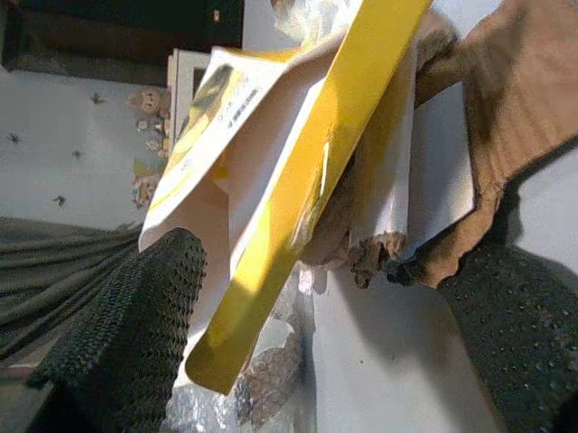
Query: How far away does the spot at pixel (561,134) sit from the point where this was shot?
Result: 3.0 inches.
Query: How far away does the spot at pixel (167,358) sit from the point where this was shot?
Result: 3.0 inches.
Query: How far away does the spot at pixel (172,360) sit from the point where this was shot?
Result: 3.1 inches.
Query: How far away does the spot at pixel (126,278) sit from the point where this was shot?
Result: 2.9 inches.
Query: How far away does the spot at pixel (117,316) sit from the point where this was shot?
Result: 2.5 inches.
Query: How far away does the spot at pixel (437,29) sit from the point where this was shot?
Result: 4.6 inches.
